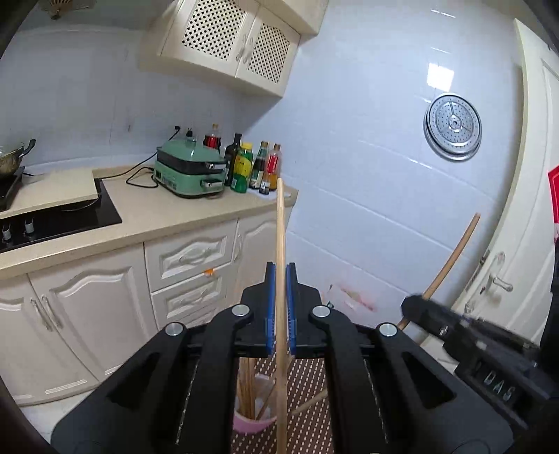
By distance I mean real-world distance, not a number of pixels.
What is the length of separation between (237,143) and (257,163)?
5.88 inches

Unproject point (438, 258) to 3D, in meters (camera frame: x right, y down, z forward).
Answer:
(0.694, 0.181, 0.760)

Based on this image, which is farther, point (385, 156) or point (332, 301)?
point (332, 301)

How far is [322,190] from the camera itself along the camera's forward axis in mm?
1046

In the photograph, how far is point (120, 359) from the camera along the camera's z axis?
547mm

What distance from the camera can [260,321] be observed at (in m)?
0.076

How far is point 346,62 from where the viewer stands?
85.0 cm

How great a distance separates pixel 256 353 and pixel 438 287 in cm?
104.5

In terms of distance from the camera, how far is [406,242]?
844mm

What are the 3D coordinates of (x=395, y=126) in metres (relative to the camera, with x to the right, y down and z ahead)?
(0.501, -0.402, 0.793)

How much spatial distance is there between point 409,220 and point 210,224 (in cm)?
81.2

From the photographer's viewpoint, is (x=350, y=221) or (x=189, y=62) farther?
(x=350, y=221)

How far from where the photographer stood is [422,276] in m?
0.809

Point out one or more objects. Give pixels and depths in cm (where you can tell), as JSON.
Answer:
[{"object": "cream kitchen counter", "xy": [196, 224], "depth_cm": 66.1}, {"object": "mint-green electric cooker", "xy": [190, 173], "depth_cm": 74.0}, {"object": "pink cylindrical cup", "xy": [250, 423]}]

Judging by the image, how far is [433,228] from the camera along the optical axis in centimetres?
76.5

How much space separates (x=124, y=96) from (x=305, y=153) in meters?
0.939

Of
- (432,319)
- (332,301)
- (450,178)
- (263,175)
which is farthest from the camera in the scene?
(263,175)

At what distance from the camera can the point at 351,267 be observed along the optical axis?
101.5cm
